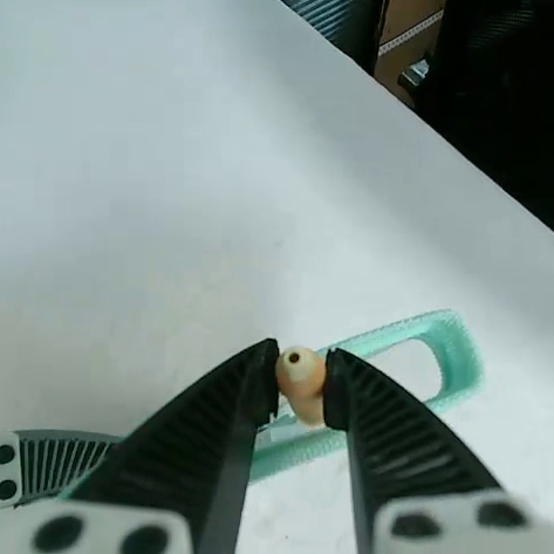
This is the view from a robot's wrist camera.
**I need the width of the small cream bead. I need it in mm. Roughly is fine. Tell me briefly.**
Something like 11mm.

